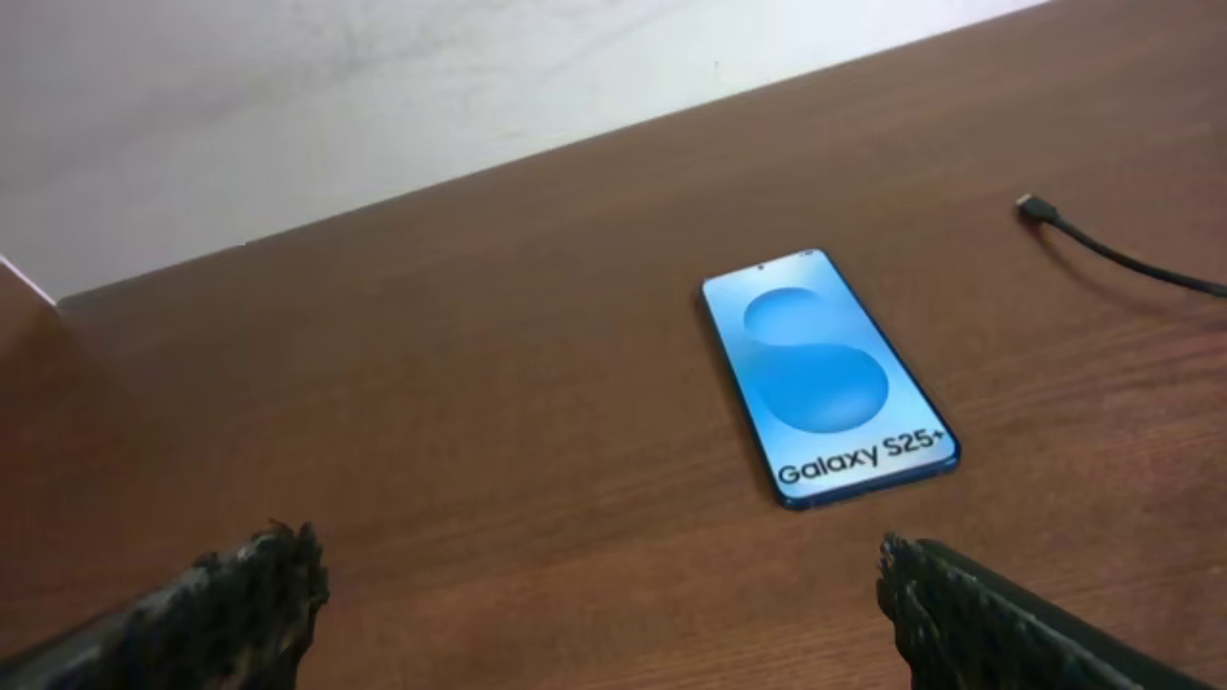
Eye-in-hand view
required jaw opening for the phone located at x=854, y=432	0.074 m.
